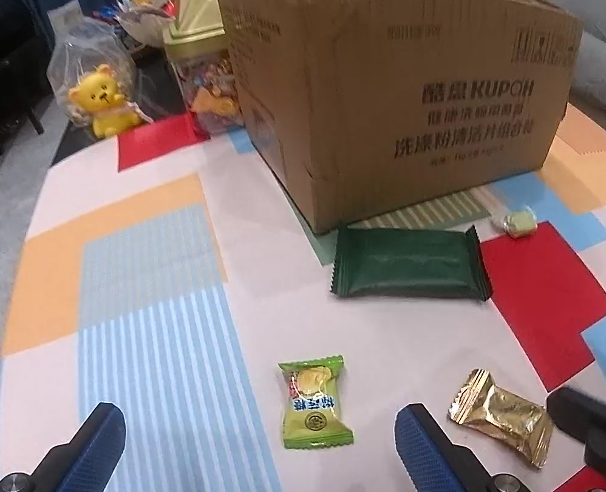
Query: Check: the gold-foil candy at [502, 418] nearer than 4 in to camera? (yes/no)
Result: No.
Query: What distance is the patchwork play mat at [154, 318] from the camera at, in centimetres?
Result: 20.6 cm.
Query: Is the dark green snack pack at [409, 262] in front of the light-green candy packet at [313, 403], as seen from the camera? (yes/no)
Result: No.
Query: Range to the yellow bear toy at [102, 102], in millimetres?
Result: 349 mm.
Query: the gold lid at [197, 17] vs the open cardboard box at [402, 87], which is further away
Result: The gold lid.
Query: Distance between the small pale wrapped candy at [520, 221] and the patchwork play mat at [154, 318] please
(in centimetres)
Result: 25.1 cm.
